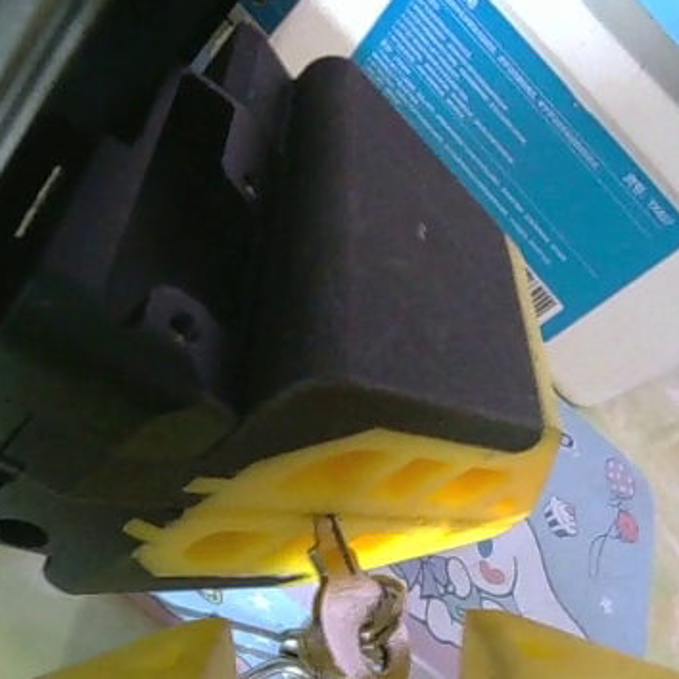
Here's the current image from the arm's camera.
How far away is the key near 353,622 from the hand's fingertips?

Measured at the fingertips, my distance to the key near 353,622 is 0.5 cm.

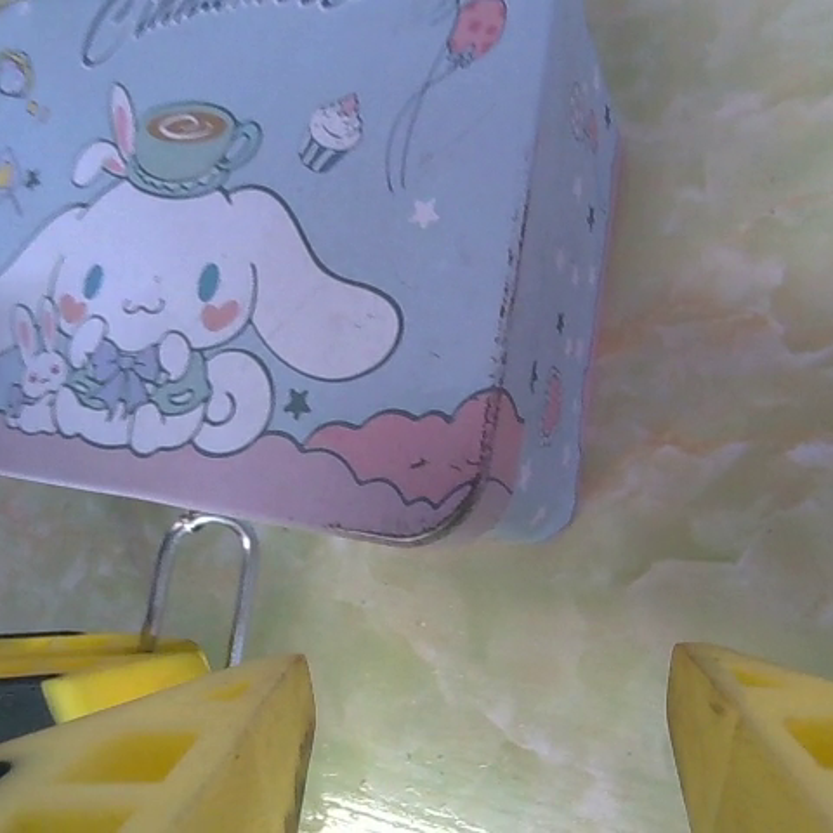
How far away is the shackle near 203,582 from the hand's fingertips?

Measured at the fingertips, my distance to the shackle near 203,582 is 15.2 cm.

